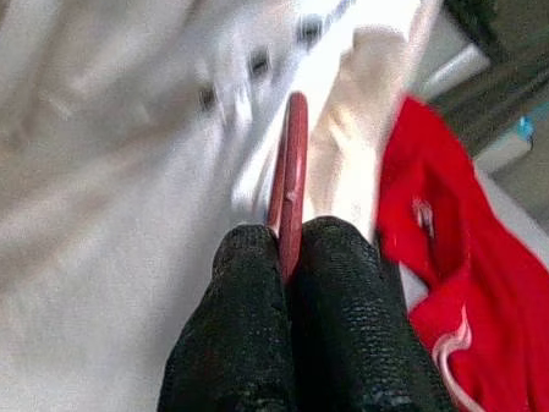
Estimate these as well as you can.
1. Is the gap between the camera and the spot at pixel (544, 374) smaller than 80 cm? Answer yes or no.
Yes.
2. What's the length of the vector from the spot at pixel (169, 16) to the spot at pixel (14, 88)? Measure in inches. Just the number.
9.5
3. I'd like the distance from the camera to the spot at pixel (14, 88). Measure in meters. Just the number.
0.665
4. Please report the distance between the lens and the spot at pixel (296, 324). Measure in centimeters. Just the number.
7.1
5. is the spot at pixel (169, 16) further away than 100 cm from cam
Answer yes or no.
No.
